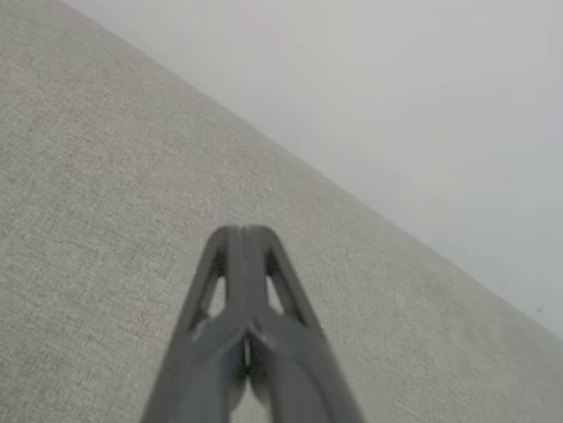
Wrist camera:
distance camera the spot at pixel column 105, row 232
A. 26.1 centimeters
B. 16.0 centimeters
A
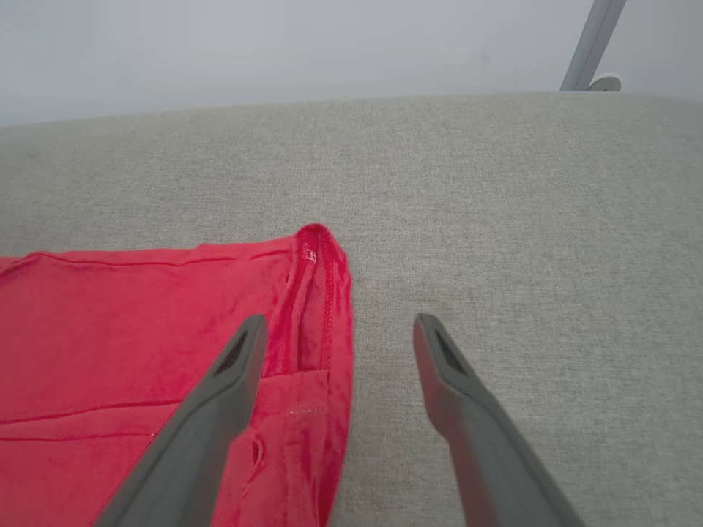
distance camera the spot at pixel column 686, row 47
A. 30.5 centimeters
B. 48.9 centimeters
B
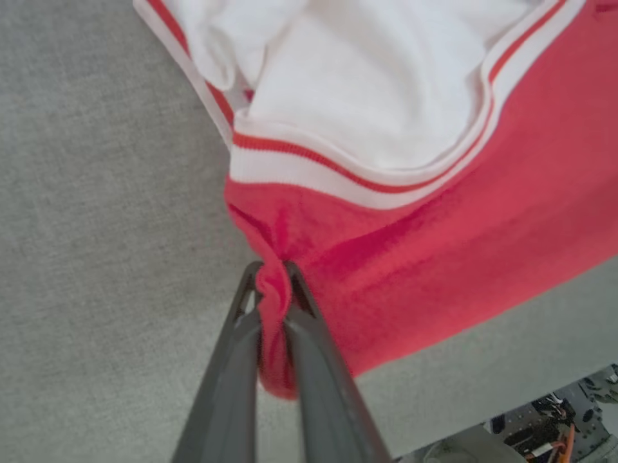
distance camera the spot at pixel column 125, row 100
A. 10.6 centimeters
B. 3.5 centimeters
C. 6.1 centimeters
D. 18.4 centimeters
A
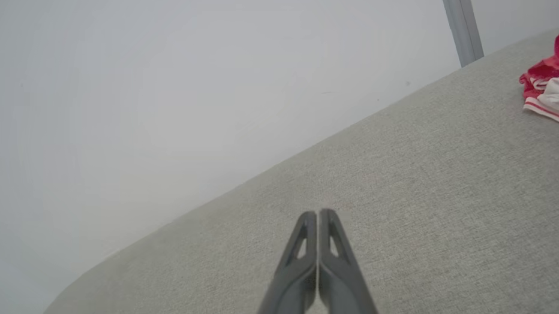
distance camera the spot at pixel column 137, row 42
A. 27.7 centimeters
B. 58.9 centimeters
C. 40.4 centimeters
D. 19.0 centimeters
B
